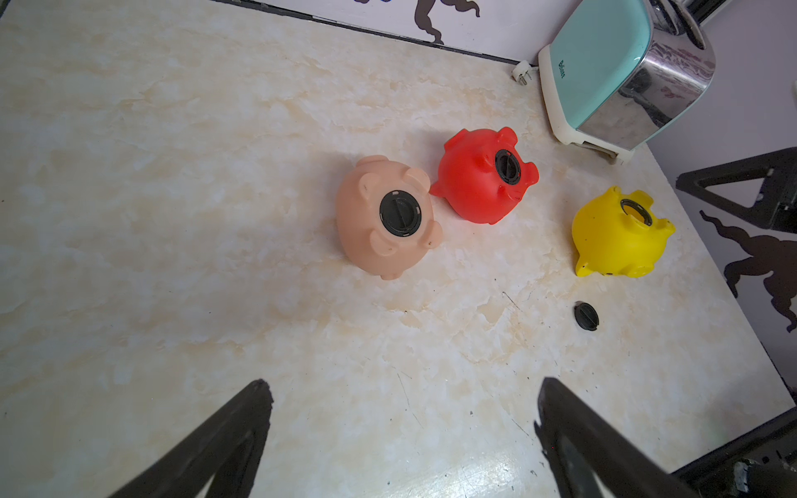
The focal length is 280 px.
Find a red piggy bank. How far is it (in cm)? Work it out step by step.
Pixel: (485, 179)
Edge pixels: (448, 141), (518, 203)
Size in pixels = √((518 − 448)² + (203 − 141)²) = 94 px
Actual size ≈ 11.5 cm
Distance from the camera = focal length × actual size / size in pixels = 280 × 11.5 / 94 = 34.3 cm
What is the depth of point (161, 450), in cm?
22.7
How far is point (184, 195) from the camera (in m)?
0.30
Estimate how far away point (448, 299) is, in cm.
35.3
